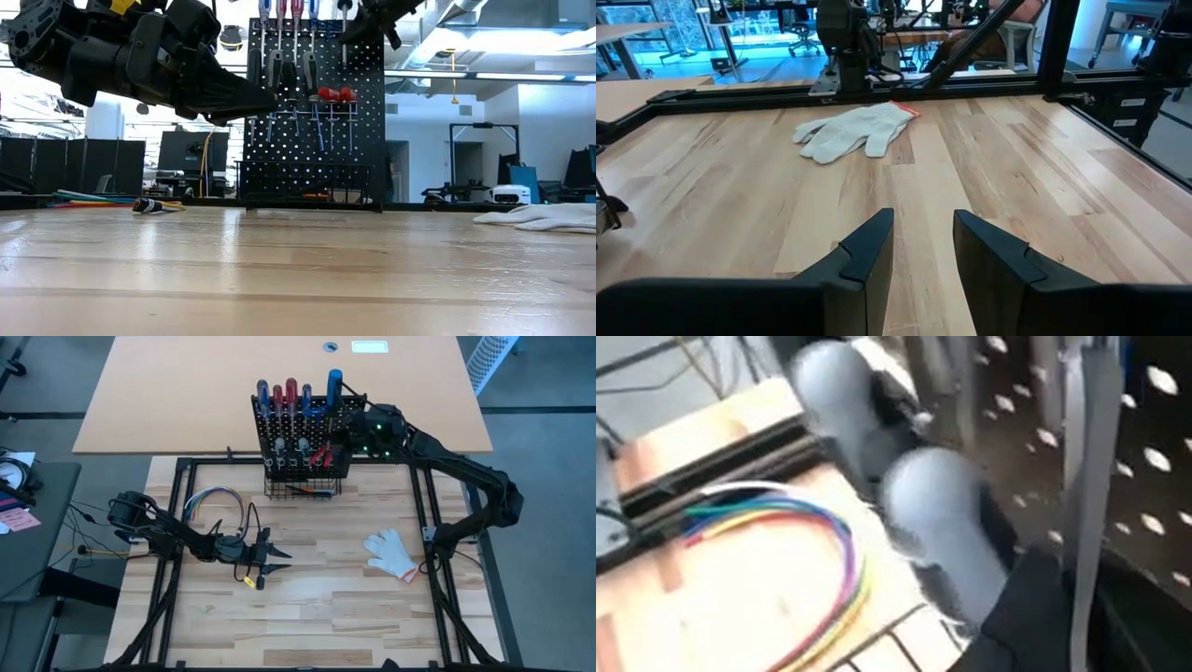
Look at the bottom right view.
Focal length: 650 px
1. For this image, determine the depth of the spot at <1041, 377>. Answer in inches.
Around 7.1 in
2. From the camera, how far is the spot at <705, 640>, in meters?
Around 0.567 m
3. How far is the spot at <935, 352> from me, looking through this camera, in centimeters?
Around 22.6 cm
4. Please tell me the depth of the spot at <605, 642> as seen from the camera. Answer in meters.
Around 0.593 m
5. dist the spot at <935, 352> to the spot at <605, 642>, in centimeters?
Around 47.2 cm
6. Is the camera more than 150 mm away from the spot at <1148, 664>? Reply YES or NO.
NO
